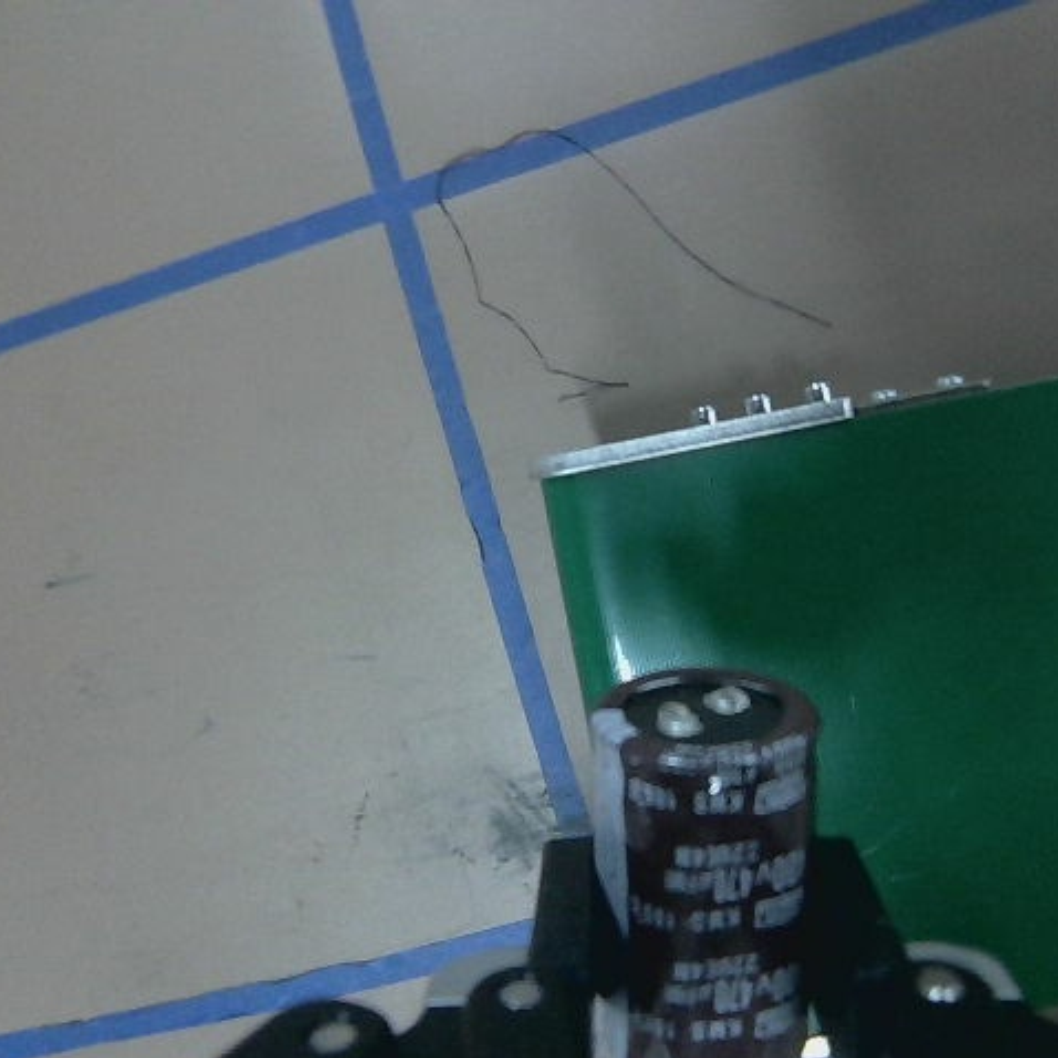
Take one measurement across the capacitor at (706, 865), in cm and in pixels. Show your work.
Physical size ≈ 2.7 cm
Edges: (596, 865), (804, 865)
Size in pixels = 804 - 596 = 208 px
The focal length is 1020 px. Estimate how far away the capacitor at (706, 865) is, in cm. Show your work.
Distance = focal length * physical size / size in pixels = 1020 * 2.7 / 208 = 13.2 cm
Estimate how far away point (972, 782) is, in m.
0.251
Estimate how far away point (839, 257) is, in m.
0.315
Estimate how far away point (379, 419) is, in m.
0.335
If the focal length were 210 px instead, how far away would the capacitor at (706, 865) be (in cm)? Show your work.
Distance = focal length * physical size / size in pixels = 210 * 2.7 / 208 = 2.7 cm
